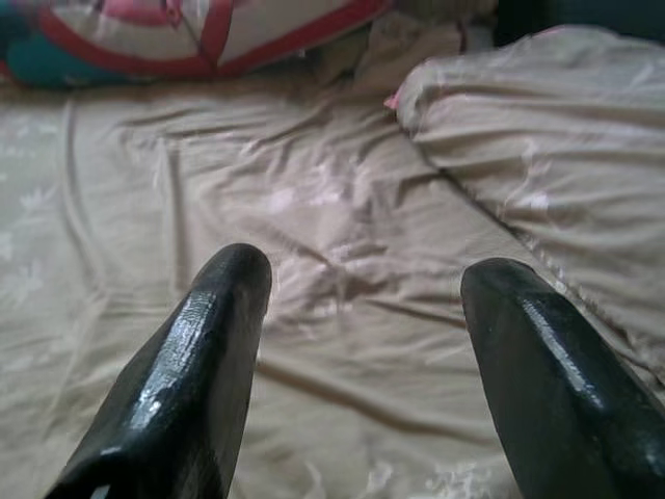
[request] please estimate depth for the point at [42, 272]
[A] 50.0 cm
[B] 94.6 cm
[reply] [A] 50.0 cm
[request] please estimate depth for the point at [563, 200]
[A] 13.7 cm
[B] 43.3 cm
[C] 24.3 cm
[D] 77.1 cm
[reply] [B] 43.3 cm
[request] please estimate depth for the point at [409, 424]
[A] 59.3 cm
[B] 35.4 cm
[reply] [B] 35.4 cm
[request] please estimate depth for the point at [133, 329]
[A] 102.9 cm
[B] 43.5 cm
[C] 66.9 cm
[D] 28.3 cm
[reply] [B] 43.5 cm
